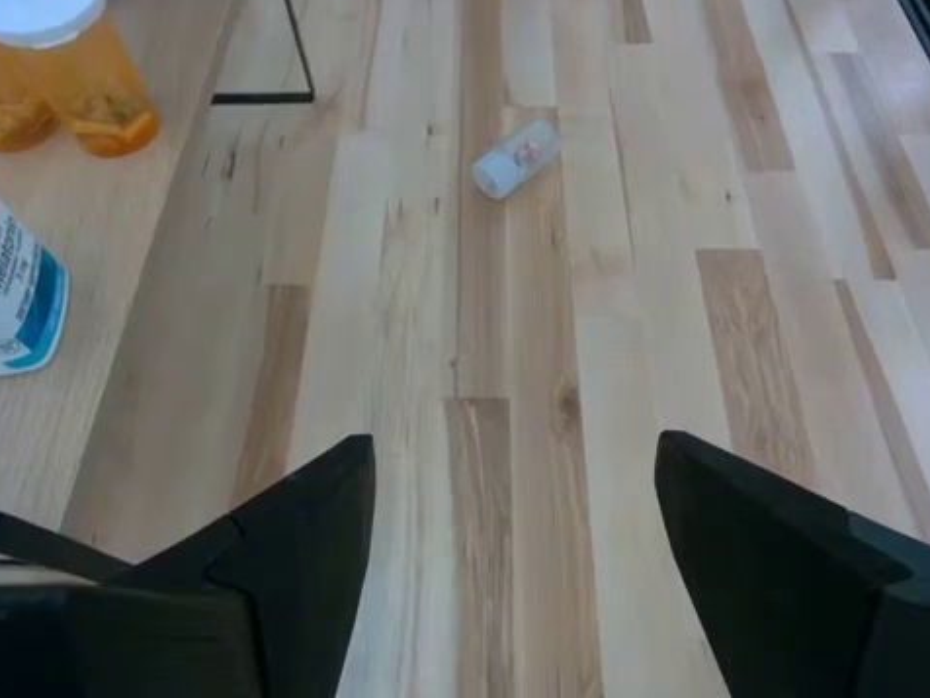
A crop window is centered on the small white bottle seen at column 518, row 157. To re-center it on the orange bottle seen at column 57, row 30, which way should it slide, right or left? Left
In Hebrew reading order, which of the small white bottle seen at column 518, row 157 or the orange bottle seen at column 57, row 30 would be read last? The orange bottle
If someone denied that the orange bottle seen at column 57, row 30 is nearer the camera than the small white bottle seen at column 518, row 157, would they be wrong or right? Wrong
